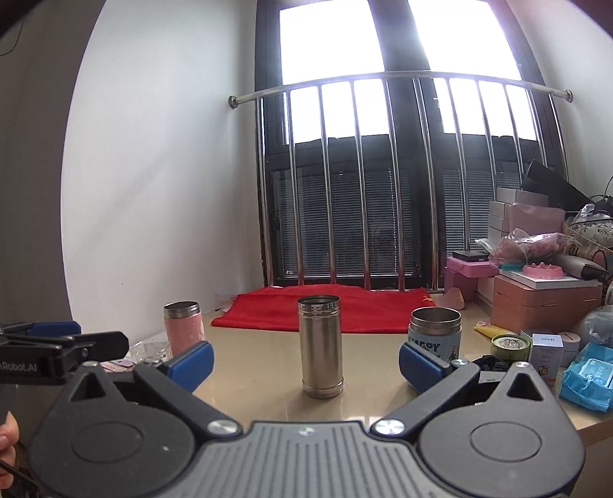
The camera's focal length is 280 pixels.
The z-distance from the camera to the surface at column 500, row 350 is 39.6cm.
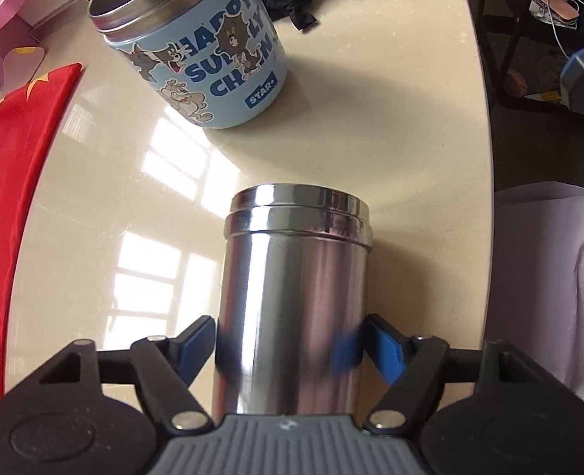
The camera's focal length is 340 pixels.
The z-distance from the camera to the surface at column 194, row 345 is 11.3cm.
